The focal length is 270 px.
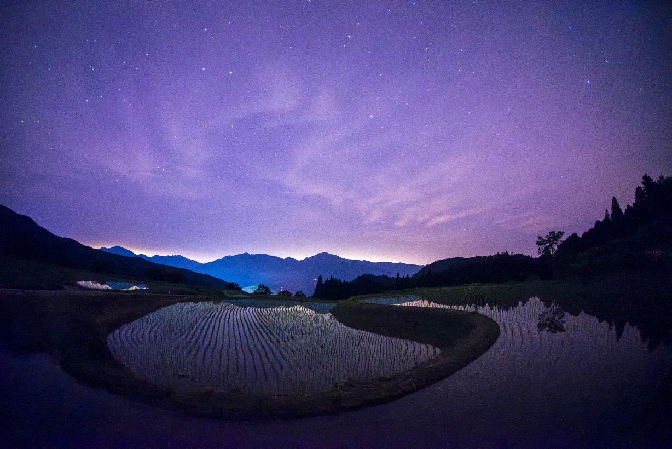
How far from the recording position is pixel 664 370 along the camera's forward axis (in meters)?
10.3

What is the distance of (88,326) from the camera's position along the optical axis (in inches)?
746

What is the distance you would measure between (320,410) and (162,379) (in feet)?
21.5

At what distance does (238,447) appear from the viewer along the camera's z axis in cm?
649

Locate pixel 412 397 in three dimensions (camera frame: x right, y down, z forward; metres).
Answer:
(2.58, 5.80, 9.18)

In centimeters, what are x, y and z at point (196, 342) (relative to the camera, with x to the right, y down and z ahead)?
(-844, 712, 1655)

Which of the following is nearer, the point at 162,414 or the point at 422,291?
the point at 162,414

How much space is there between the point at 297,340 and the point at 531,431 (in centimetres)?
1307

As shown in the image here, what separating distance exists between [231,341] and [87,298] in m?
19.8

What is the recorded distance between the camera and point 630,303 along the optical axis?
25.3 metres

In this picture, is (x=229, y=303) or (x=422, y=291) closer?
(x=229, y=303)

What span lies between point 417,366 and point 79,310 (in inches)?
1056

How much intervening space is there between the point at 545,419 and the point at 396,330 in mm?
14515

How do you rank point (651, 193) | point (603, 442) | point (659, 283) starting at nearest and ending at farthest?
point (603, 442)
point (659, 283)
point (651, 193)

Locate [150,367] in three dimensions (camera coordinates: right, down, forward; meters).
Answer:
(-7.90, 6.10, 11.68)

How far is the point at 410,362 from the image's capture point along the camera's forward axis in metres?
13.2

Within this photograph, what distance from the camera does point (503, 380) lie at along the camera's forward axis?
1026cm

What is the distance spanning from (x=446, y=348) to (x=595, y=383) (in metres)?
7.11

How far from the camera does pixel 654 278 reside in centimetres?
3447

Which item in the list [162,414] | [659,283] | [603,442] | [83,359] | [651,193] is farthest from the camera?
[651,193]

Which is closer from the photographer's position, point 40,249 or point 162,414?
point 162,414

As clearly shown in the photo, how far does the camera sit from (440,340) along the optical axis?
18047mm

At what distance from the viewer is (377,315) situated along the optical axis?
91.6 feet
